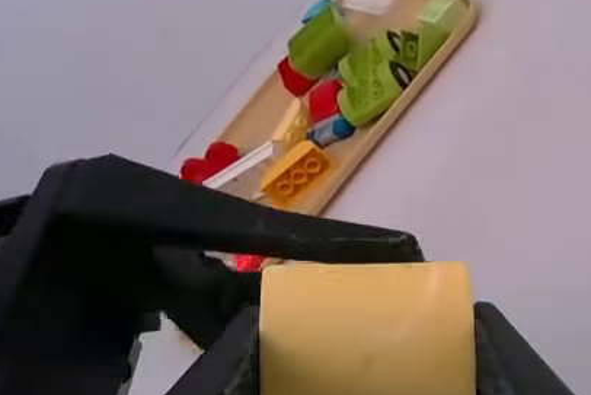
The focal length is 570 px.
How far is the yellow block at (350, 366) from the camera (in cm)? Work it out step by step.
Actual size ≈ 3.1 cm
Opposite edges: (261, 366), (475, 366)
Size in the image = 475 − 261 = 214 px
Distance = focal length × actual size / size in the image = 570 × 3.1 / 214 = 8.3 cm
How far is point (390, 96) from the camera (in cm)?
46.1
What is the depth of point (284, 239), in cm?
12.2
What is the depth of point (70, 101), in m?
0.700
